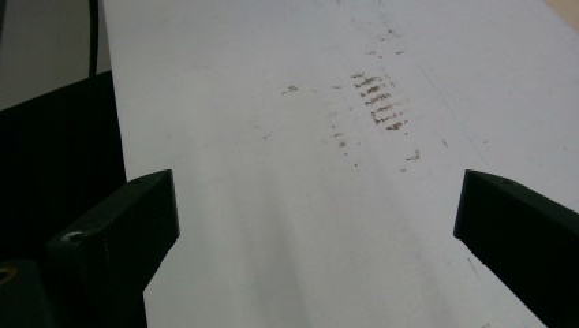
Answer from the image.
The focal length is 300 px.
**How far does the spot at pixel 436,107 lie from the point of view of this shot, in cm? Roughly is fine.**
About 29 cm from the camera.

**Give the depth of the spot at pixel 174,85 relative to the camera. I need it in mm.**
Somewhere near 287 mm.

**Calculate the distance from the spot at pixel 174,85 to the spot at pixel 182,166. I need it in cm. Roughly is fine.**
About 9 cm.

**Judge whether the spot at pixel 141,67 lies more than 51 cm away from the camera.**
nope

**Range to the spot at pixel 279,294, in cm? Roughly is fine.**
21 cm, roughly.

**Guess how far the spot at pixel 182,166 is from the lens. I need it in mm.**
253 mm.

